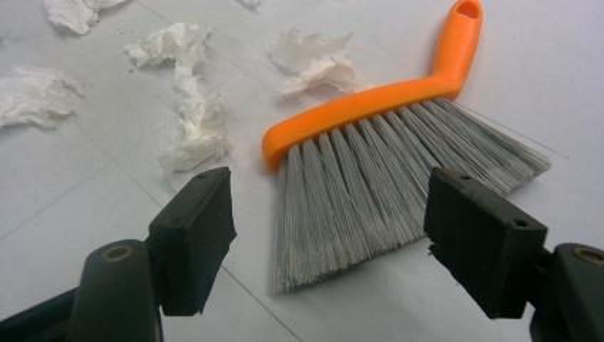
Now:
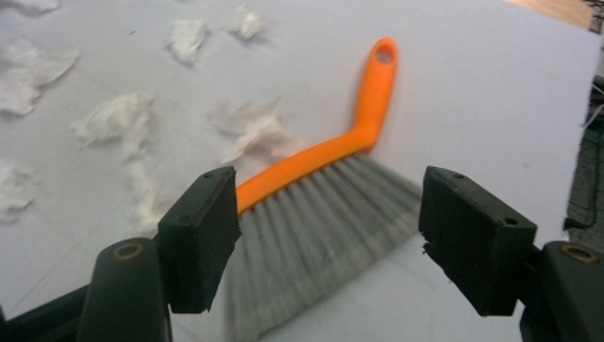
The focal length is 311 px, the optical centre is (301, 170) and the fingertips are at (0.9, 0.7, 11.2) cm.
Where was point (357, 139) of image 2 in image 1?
[440, 85]
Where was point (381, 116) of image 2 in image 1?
[466, 65]
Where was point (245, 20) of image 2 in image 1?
out of view
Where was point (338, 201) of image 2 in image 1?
[418, 144]
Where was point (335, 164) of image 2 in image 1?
[414, 107]
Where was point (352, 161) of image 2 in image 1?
[434, 107]
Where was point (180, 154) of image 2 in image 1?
[234, 86]
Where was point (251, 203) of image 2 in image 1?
[307, 134]
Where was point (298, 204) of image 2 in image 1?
[369, 142]
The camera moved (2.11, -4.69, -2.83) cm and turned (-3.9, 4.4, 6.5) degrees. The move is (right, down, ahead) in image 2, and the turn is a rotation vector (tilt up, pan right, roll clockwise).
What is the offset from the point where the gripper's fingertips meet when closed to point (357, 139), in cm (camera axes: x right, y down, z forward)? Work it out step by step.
Match in image 1: (440, 85)
Lens distortion: small
With the camera's turn undone = (440, 85) rotated by (3.9, -4.4, -6.5) degrees = (404, 51)
Shift in y = 51 − 139 = -88 px
Pixels from centre = 51 − 170 = -119 px
Depth = (focal length × move down − pixels from centre × move ahead) / shift = (311 × (-4.69) − (-119) × (-2.83)) / (-88) = (-1458.59 − 336.77) / (-88) = -1795.36 / (-88) = 20.4 cm
Right of the camera = (x − centre x) × depth / focal length = (357 − 301) × 20.4 / 311 = 3.7 cm
Down from the camera = (y − centre y) × depth / focal length = (139 − 170) × 20.4 / 311 = -2.0 cm
Offset = (right, down, depth) − fingertips = (3.7, -2.0, 20.4) − (0.9, 0.7, 11.2) = (2.8, -2.7, 9.2) cm
Between the fingers? no
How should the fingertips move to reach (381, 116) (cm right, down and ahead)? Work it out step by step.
Match in image 1: (466, 65)
Lens distortion: small
With the camera's turn undone = (466, 65) rotated by (3.9, -4.4, -6.5) degrees = (427, 28)
Shift in y = 28 − 116 = -88 px
Pixels from centre = 28 − 170 = -142 px
Depth = (focal length × move down − pixels from centre × move ahead) / shift = (311 × (-4.69) − (-142) × (-2.83)) / (-88) = (-1458.59 − 401.86) / (-88) = -1860.45 / (-88) = 21.1 cm
Right of the camera = (x − centre x) × depth / focal length = (381 − 301) × 21.1 / 311 = 5.4 cm
Down from the camera = (y − centre y) × depth / focal length = (116 − 170) × 21.1 / 311 = -3.7 cm
Offset = (right, down, depth) − fingertips = (5.4, -3.7, 21.1) − (0.9, 0.7, 11.2) = (4.5, -4.4, 9.9) cm
Between the fingers? no
